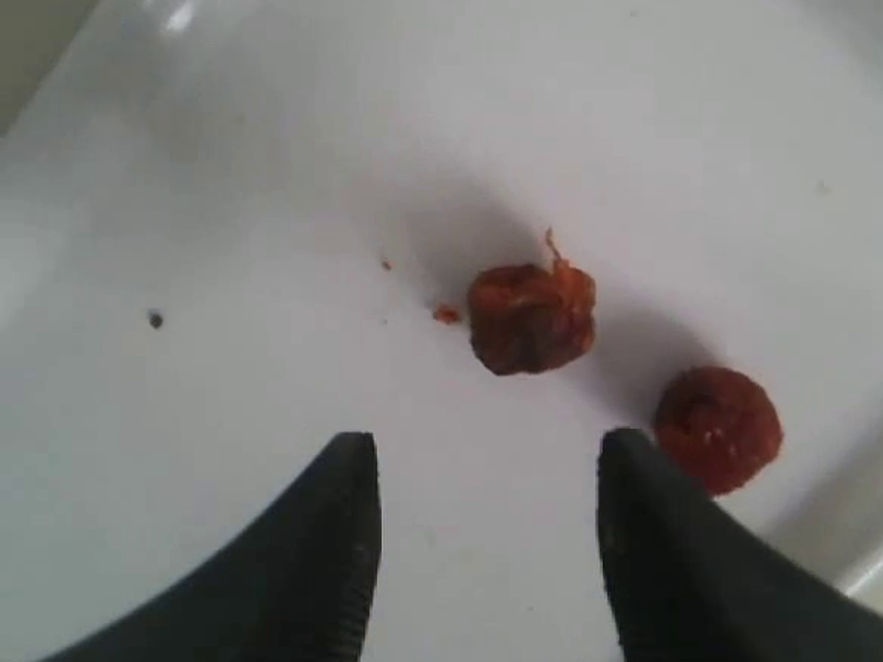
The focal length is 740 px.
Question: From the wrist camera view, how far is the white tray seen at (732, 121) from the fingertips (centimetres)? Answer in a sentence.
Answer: The white tray seen at (732, 121) sits 9.0 cm from the gripper's fingertips.

